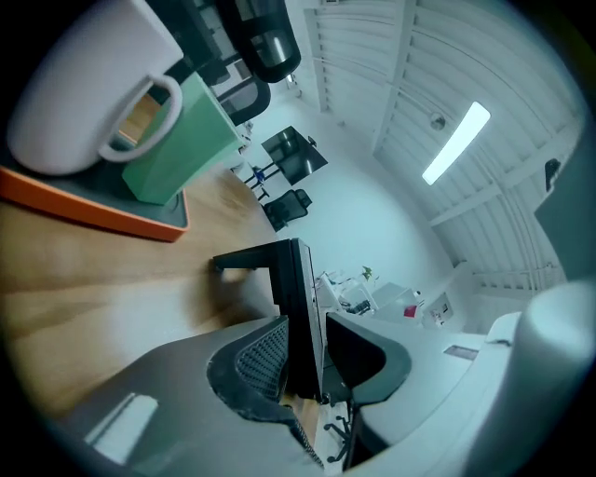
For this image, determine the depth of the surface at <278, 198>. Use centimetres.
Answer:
206.2cm
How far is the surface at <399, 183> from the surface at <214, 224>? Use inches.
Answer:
107.5in
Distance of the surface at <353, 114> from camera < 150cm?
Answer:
no
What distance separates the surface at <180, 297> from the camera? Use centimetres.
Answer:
8.7cm
